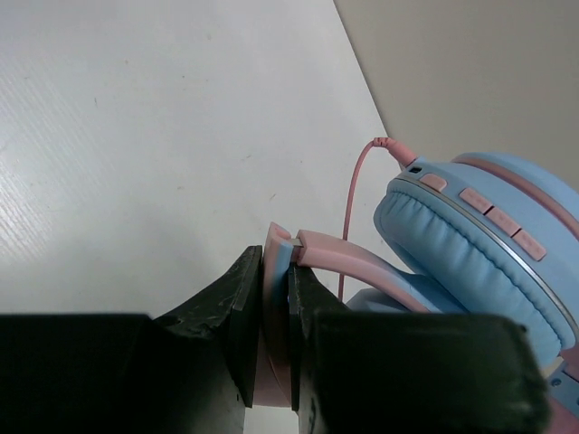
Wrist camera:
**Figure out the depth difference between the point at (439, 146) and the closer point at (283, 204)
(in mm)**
136 millimeters

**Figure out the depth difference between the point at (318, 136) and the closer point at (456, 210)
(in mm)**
442 millimeters

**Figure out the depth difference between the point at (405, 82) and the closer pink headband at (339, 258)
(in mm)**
488 millimeters

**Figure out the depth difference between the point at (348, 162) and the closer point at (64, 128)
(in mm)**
277 millimeters

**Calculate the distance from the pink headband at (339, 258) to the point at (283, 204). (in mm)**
383 millimeters

